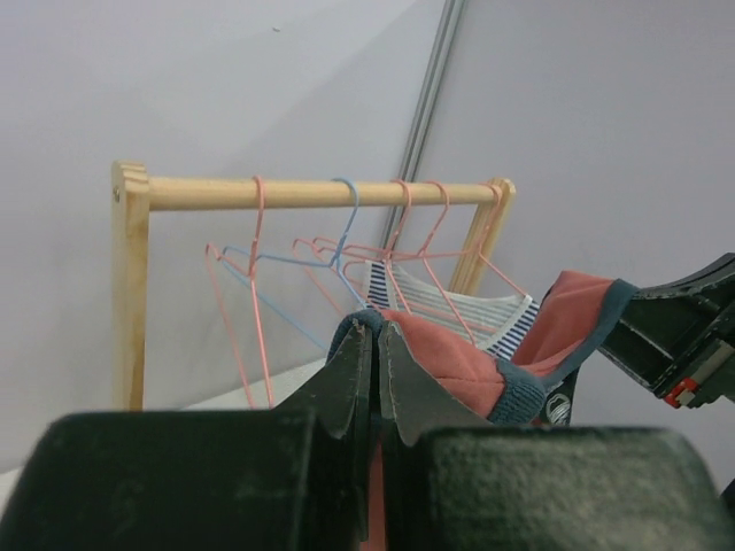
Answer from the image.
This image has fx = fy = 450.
Query: From the viewpoint of this shot, is pixel (213, 279) under 40 cm away? Write 1 for yes and 0 for no.
Result: 0
Query: Tell me how far into the scene pixel (86, 401) sits, measured from the camera.
Result: about 73.8 cm
Query: quick q: pixel (659, 193) under 30 cm from the cam? Write 1 for yes and 0 for no.
Result: 0
Query: What's the camera's distance to pixel (364, 394)?
Result: about 9.1 cm
Query: What's the distance to pixel (264, 234) from the camera position?
Result: about 83.8 cm
Query: Pixel (668, 179) is how far from the camera?
Result: about 68.1 cm
